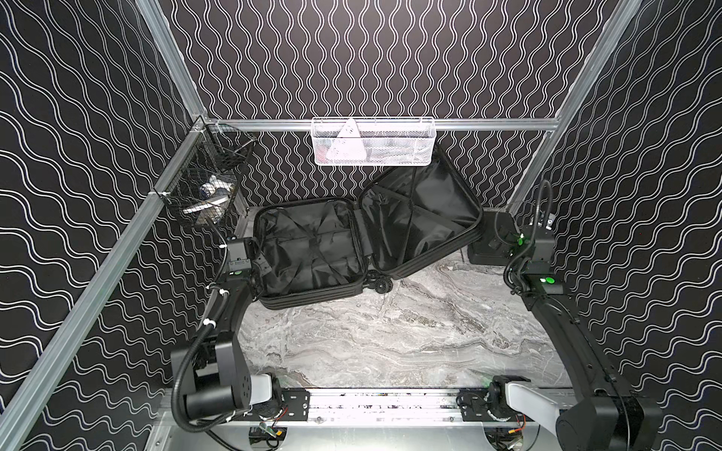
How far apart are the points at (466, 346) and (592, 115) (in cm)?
78.6
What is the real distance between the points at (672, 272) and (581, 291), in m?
0.28
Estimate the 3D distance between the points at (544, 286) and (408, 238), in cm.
40.6
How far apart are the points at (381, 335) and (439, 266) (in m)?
0.35
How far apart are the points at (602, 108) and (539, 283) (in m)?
0.62
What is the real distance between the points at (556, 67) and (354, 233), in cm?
80.6
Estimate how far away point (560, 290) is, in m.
0.54
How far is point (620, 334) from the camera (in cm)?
71.6
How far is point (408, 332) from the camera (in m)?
0.89
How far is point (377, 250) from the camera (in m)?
0.95
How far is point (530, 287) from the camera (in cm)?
55.8
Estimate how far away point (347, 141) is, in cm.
90.6
